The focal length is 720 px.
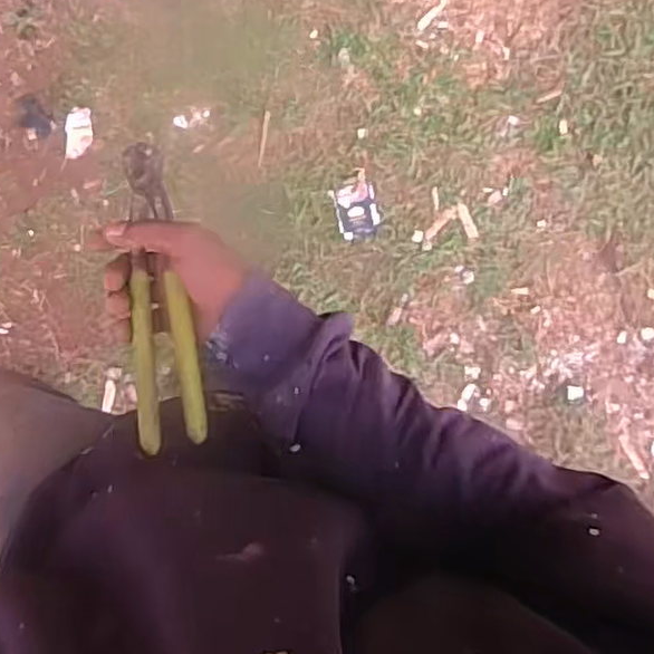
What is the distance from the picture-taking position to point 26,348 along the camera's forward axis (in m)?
1.27

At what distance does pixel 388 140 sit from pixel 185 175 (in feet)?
1.35

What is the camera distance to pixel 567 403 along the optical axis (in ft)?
5.40

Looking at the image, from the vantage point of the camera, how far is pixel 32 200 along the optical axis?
4.056 ft

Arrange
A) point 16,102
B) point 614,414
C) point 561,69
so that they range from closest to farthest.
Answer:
point 16,102 → point 561,69 → point 614,414

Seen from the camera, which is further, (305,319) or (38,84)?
(38,84)

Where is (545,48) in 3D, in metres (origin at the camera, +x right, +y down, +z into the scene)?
(0.415, -0.554, 1.479)

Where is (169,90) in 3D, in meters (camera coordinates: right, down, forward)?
(-0.299, -0.448, 1.291)

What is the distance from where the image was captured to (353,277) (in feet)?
4.84

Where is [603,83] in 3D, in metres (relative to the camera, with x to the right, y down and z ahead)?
(0.538, -0.497, 1.540)

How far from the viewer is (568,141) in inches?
60.86

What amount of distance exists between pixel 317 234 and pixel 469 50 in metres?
0.47

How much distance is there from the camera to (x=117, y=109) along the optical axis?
49.94 inches

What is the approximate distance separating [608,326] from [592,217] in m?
0.23

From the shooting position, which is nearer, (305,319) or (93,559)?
(93,559)

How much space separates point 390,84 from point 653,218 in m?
0.62

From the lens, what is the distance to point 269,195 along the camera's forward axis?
1.38 meters

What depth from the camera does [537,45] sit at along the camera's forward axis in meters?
1.47

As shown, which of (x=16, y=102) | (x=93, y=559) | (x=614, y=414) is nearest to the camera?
(x=93, y=559)

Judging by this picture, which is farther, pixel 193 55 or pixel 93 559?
pixel 193 55

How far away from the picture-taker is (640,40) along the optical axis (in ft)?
5.03

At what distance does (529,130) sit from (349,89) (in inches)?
14.94

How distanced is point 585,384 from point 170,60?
3.562ft
